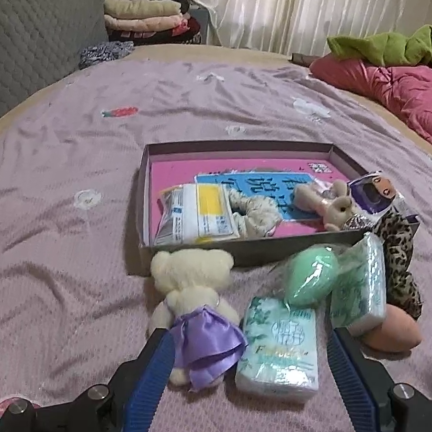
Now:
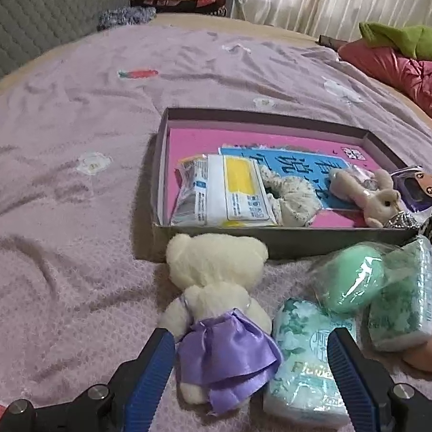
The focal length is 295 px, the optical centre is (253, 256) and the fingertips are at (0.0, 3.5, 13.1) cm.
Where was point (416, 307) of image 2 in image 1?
[364, 294]
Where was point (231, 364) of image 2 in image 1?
[203, 347]
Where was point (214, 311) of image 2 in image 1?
[189, 308]
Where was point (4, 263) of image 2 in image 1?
[19, 286]
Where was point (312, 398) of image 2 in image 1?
[274, 374]
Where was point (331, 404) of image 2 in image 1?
[289, 378]
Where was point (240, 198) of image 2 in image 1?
[209, 219]
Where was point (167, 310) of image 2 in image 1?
[155, 312]
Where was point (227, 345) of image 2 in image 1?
[200, 332]
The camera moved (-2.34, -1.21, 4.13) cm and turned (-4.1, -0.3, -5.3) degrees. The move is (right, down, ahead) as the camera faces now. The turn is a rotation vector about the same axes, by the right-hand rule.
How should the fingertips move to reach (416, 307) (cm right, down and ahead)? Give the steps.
In image 1: (364, 294)
Lens distortion: too large to triangulate
Depth ≈ 16.8 cm
Right of the camera ≈ 10.6 cm
Down from the camera ≈ 3.3 cm
Offset = (right, down, depth) − fingertips = (10.6, 3.3, 16.8) − (0.0, 3.5, 13.1) = (10.6, -0.2, 3.7) cm
Between the fingers? no
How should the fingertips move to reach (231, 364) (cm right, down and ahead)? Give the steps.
In image 1: (203, 347)
Lens distortion: small
With the camera's turn undone = (203, 347) rotated by (4.1, 0.3, 5.3) degrees = (198, 320)
Parallax in y = 320 − 364 = -44 px
Pixels from centre = 320 − 256 = 64 px
Depth = (focal length × move down − pixels from centre × move ahead) / parallax = (295 × (-1.21) − 64 × 4.13) / (-44) = (-356.95 − 264.32) / (-44) = -621.27 / (-44) = 14.1 cm
Right of the camera ≈ -1.1 cm
Down from the camera ≈ 5.4 cm
Offset = (right, down, depth) − fingertips = (-1.1, 5.4, 14.1) − (0.0, 3.5, 13.1) = (-1.1, 1.9, 1.0) cm
Between the fingers? no
